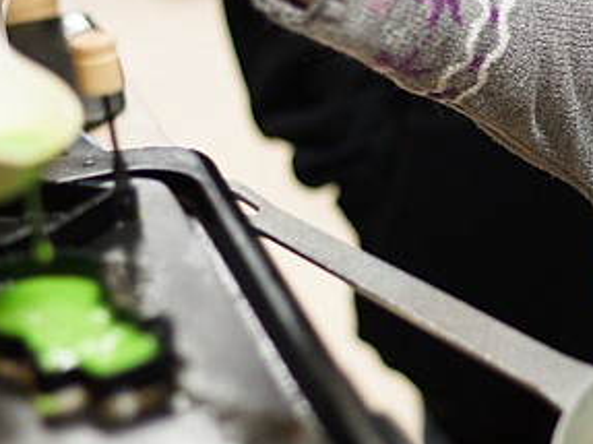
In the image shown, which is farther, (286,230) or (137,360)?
(286,230)

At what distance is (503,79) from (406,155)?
56 cm

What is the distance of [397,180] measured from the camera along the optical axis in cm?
148

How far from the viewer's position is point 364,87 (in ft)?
4.88

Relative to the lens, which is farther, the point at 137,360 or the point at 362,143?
the point at 362,143

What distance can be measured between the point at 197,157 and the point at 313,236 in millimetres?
73

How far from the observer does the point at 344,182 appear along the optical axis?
1541mm

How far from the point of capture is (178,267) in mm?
753

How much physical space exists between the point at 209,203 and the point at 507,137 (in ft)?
0.81

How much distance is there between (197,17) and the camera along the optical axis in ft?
10.6

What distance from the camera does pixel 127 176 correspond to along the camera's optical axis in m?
0.82

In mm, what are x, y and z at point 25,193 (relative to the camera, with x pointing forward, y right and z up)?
(776, -124, 14)

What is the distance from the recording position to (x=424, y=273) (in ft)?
4.84

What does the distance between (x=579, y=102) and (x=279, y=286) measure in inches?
13.0

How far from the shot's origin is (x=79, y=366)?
0.67 metres

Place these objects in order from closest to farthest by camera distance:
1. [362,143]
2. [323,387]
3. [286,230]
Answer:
1. [323,387]
2. [286,230]
3. [362,143]

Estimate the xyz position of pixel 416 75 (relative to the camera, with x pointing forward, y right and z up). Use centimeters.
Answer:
(87, 6, 8)

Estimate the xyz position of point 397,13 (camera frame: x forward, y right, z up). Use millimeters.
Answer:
(830, 51, 106)

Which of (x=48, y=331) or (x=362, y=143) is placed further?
(x=362, y=143)

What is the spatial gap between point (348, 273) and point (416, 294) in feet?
0.12

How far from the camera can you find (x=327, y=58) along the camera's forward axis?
4.85ft

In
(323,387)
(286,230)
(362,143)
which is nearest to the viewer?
(323,387)

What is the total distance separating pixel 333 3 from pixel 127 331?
21cm
